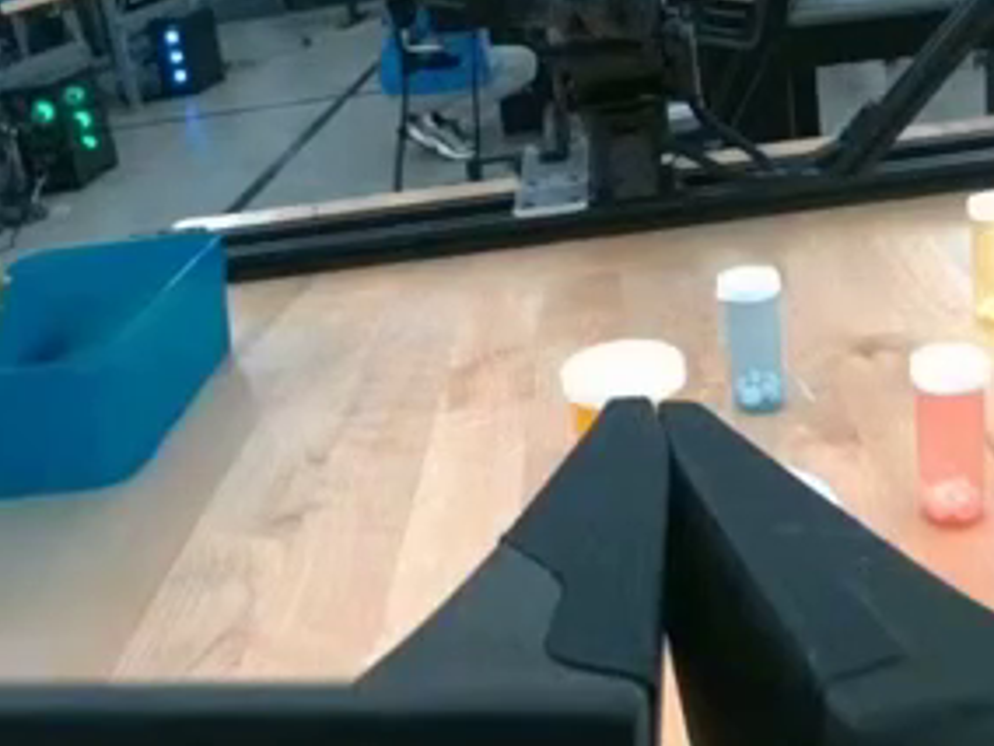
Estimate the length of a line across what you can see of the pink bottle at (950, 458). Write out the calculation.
Actual size ≈ 6.5 cm
Edges: (950, 344), (950, 523)
Apparent size = 523 - 344 = 179 px
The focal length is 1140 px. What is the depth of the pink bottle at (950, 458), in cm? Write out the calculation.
Depth = focal length × actual size / apparent size = 1140 × 6.5 / 179 = 41.4 cm
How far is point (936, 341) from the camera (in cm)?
54.6
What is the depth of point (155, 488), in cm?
51.5
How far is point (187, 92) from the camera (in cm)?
407.9
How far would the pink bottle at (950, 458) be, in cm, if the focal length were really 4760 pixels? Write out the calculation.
Depth = focal length × actual size / apparent size = 4760 × 6.5 / 179 = 172.8 cm
